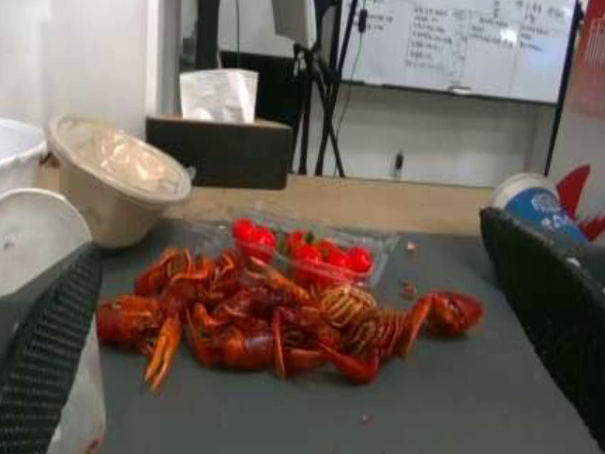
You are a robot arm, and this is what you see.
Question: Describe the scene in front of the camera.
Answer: A pile of red crayfish lies on a dark grey surface, with a clear plastic container of small red fruit behind it. Pale containers stand on the left and a blue and white cup is on the right. In the background there are a tissue box, black stands and a whiteboard.

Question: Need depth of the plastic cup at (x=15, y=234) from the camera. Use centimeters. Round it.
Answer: 27 cm

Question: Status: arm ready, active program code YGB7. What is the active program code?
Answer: The active program code is YGB7.

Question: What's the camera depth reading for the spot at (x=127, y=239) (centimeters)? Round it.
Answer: 44 cm

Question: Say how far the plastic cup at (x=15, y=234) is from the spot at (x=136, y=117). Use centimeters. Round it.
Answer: 49 cm

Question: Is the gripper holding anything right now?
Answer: No, the gripper's jaws are open with nothing held between them.

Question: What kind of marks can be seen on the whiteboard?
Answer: It has columns of dark handwritten text on it.

